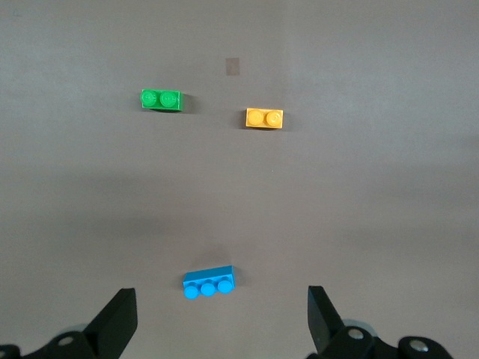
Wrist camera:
For a 0.09 metres opening, is the blue brick near x=206, y=282 narrow enough? yes
how wide would u say the green brick near x=167, y=100 is It's about 0.032 metres across.
Camera distance of the blue brick near x=206, y=282? It's about 0.550 metres away.
Distance from the green brick near x=167, y=100 to the yellow block near x=258, y=117? About 0.154 metres, straight-line.
